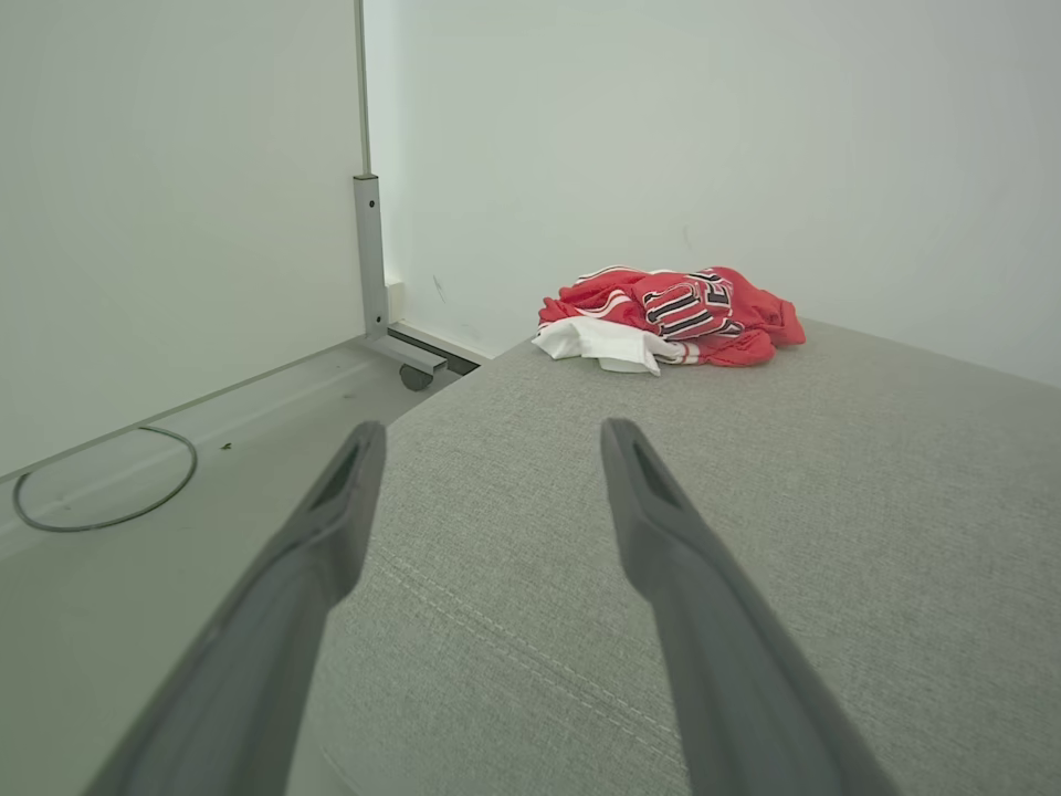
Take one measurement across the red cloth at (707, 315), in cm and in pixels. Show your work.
Real span ≈ 21.5 cm
Edge pixels: (545, 304), (798, 322)
Span in the image = √((798 − 545)² + (322 − 304)²) = 254 px
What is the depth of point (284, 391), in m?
1.021
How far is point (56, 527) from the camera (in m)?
0.711
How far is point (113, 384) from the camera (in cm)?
73.2
